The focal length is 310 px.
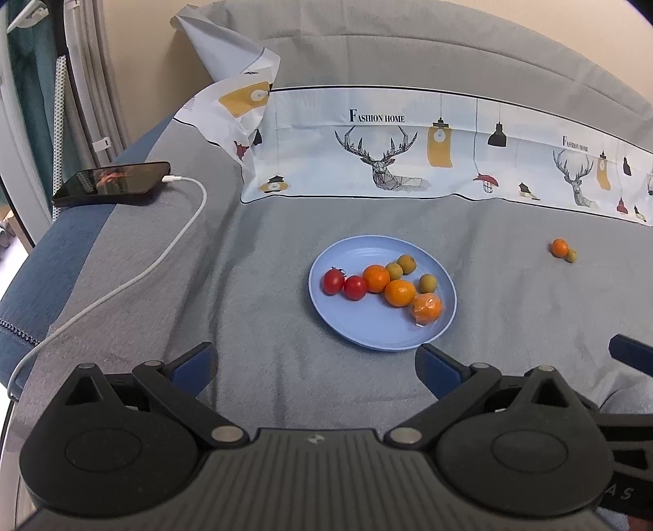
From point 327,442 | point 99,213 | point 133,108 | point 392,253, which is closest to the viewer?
point 327,442

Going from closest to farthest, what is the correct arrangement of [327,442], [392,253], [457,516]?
[457,516] < [327,442] < [392,253]

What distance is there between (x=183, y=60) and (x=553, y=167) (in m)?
1.102

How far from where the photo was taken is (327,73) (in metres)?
0.558

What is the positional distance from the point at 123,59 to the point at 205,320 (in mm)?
903

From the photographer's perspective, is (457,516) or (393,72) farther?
(393,72)

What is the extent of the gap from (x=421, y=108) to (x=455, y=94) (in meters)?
0.096

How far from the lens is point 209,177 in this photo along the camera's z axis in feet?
1.310

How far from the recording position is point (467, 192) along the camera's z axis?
585mm

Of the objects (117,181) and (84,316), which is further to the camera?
(117,181)

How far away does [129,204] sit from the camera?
0.283 m

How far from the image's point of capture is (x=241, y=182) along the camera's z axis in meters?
0.513

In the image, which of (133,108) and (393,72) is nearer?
(393,72)

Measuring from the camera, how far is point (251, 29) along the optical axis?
492 millimetres

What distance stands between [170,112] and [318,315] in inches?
32.35

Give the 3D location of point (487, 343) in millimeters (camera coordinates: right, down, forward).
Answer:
(219, 92, 345)

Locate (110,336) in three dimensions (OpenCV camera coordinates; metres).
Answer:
(-0.162, 0.049, 0.192)

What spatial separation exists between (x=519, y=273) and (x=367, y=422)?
1.182ft

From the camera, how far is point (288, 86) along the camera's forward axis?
22.59 inches

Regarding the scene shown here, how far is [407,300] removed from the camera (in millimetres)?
378

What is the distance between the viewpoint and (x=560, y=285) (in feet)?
1.361

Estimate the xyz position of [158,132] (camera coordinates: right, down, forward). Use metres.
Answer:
(-0.257, -0.224, 0.398)

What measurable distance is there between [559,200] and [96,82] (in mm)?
1356
